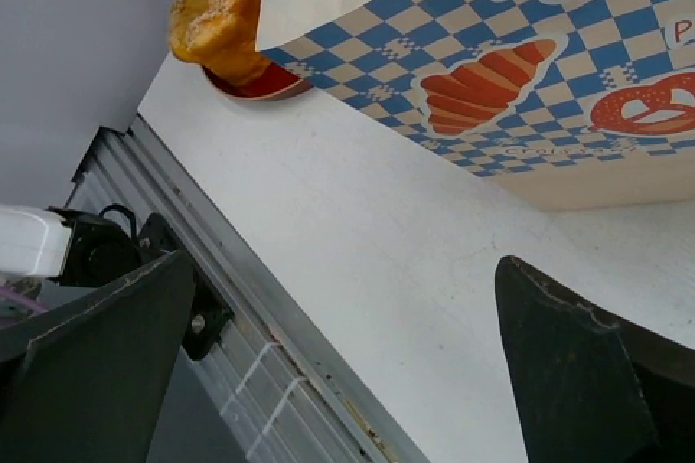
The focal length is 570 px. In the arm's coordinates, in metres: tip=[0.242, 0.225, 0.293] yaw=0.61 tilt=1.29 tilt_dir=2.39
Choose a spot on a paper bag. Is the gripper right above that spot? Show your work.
Paper bag: at (617, 46)
Spot straight below the gripper: (609, 346)
Error right in the image ≈ 0.065 m
Error up in the image ≈ 0.079 m
Image right, in the arm's axes = (cos(yaw), sin(yaw)) = (cos(0.61), sin(0.61)) = (0.820, 0.573)
Image up, in the arm's axes = (-sin(yaw), cos(yaw)) = (-0.573, 0.820)
Move = error right × image right + error up × image up = 0.065 × (0.820, 0.573) + 0.079 × (-0.573, 0.820) = (0.008, 0.102) m
Goal = tip + move = (0.242, 0.225) + (0.008, 0.102) = (0.250, 0.327) m
Distance to move = √(0.008² + 0.102²) = 0.102 m
Lined up (within 0.02 m)? 0.102 ≥ 0.02, so no
